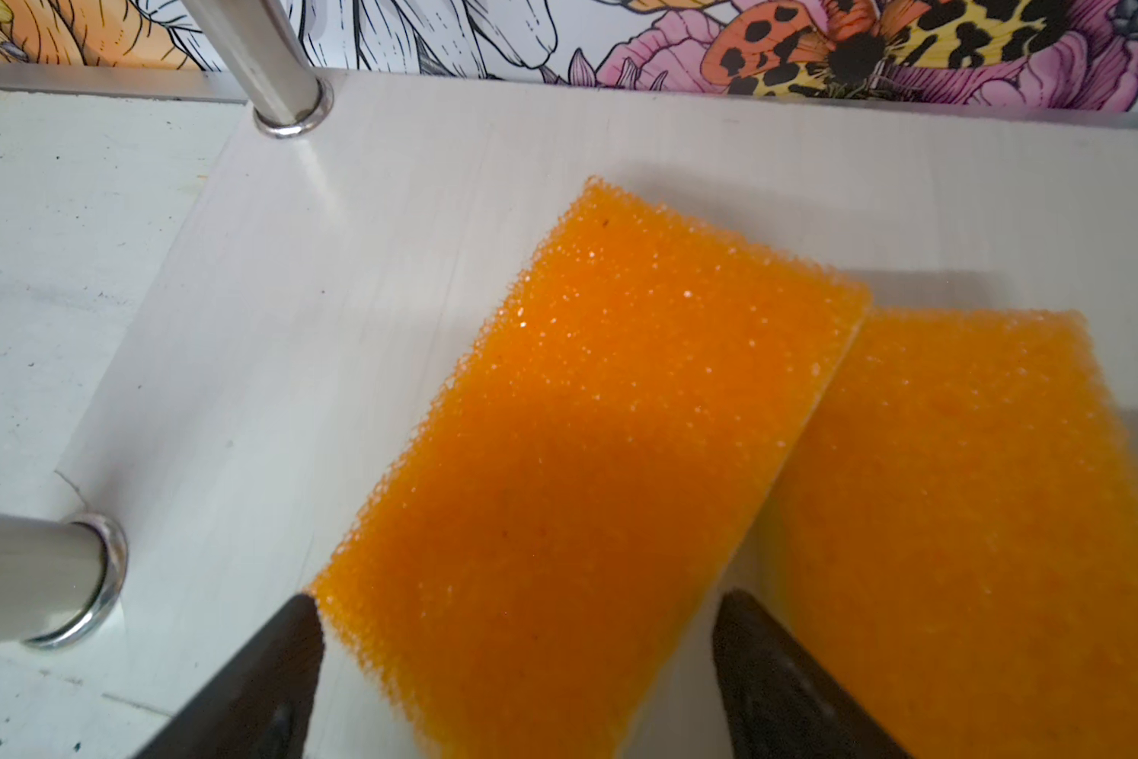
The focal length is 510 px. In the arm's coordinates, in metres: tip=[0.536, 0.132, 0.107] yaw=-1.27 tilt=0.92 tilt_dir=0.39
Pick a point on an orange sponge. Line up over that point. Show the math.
Orange sponge: pixel (577, 446)
Spot straight below the gripper: (538, 610)
Error right in the picture ≈ 0.011 m
Error up in the picture ≈ 0.029 m
Picture right, in the arm's axes = (cos(yaw), sin(yaw)) = (cos(-1.27), sin(-1.27)) = (0.296, -0.955)
Picture up, in the arm's axes = (-sin(yaw), cos(yaw)) = (0.955, 0.296)
Move = error right × picture right + error up × picture up = 0.011 × (0.296, -0.955) + 0.029 × (0.955, 0.296) = (0.031, -0.002) m
Goal = tip + move = (0.536, 0.132) + (0.031, -0.002) = (0.567, 0.130) m
Length of the move = √(0.031² + (-0.002)²) = 0.031 m
Lined up to begin with (within 0.02 m)? 0.031 ≥ 0.02, so no
